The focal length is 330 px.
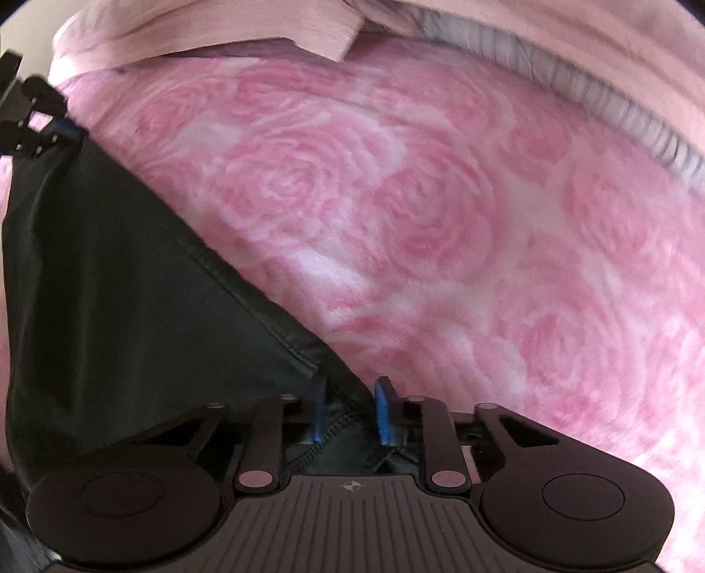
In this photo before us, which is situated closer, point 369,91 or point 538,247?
point 538,247

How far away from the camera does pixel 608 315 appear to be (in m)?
0.177

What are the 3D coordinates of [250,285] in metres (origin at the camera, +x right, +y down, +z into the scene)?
(-0.054, -0.011, 0.164)

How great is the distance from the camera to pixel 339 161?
0.227 meters

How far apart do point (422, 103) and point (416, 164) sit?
0.261ft

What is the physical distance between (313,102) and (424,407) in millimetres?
272

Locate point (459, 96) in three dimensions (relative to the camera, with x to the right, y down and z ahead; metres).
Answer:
(0.097, -0.195, 0.248)

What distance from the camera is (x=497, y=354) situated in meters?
0.175

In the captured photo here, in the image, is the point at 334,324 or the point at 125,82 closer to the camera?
the point at 334,324

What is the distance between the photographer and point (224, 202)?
22.2 centimetres

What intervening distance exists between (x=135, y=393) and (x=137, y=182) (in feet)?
0.489

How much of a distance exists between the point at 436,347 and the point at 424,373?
16 millimetres

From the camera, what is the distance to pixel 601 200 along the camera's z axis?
0.210 meters

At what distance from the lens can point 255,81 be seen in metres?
0.270

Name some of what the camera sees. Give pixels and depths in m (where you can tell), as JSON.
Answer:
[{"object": "pink cloth", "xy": [211, 31]}, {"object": "rose blanket", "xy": [463, 211], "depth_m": 0.208}]

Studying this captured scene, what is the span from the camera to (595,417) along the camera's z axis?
0.156m

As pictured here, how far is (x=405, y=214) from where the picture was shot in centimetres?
20.9

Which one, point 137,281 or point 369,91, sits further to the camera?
point 369,91
